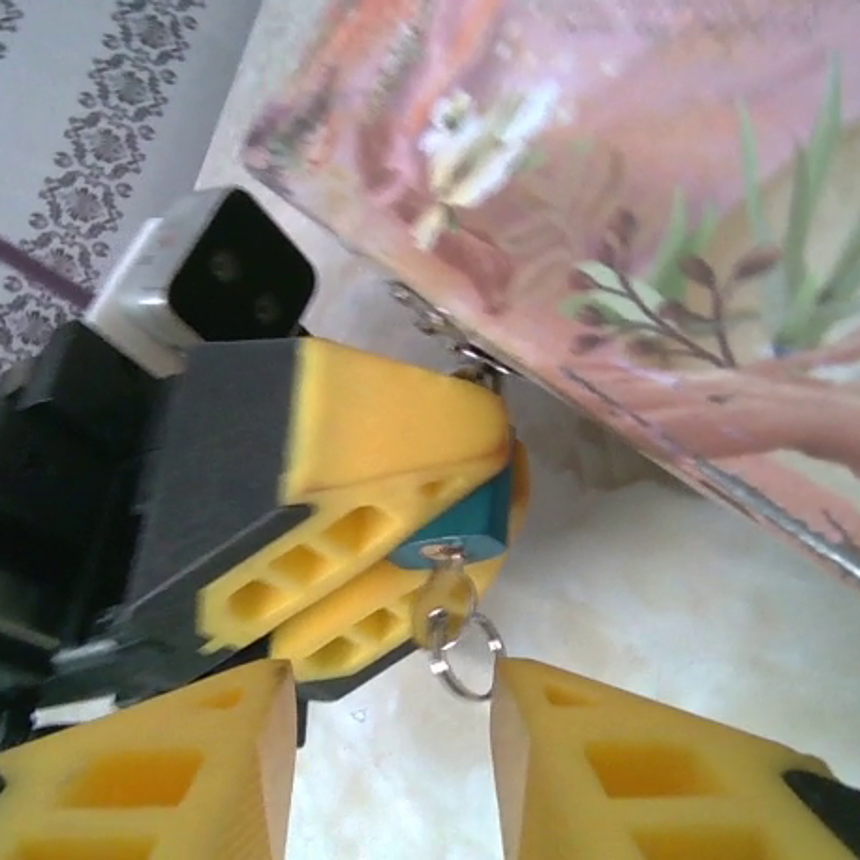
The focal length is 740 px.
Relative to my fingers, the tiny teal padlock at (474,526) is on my right.
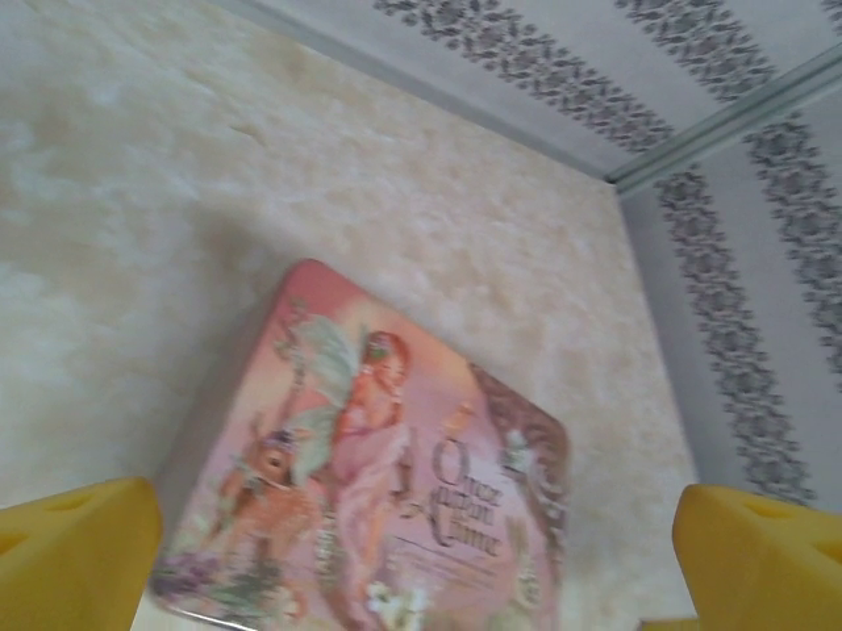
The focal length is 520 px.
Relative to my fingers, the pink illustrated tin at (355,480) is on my left.
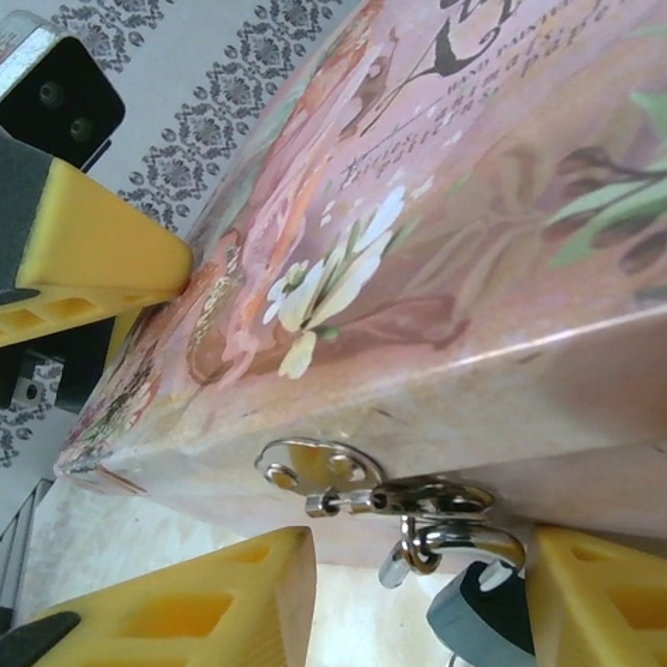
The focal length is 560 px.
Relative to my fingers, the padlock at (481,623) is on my right.
